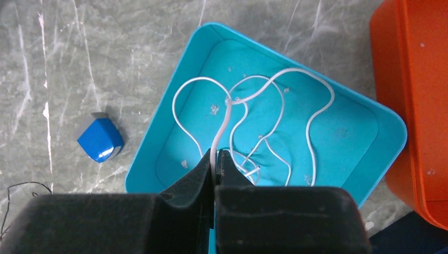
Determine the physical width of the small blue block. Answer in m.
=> Approx. 0.045 meters.
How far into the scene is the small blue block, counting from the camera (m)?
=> Approx. 0.269 meters.
